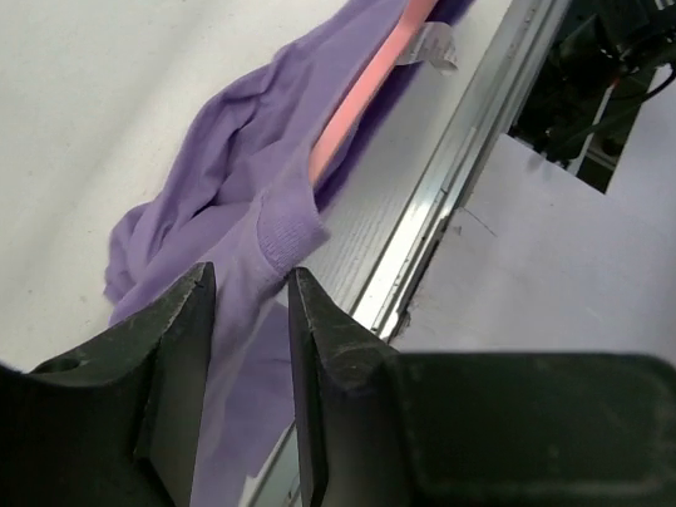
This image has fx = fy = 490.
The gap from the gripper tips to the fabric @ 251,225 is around 1.5 centimeters.
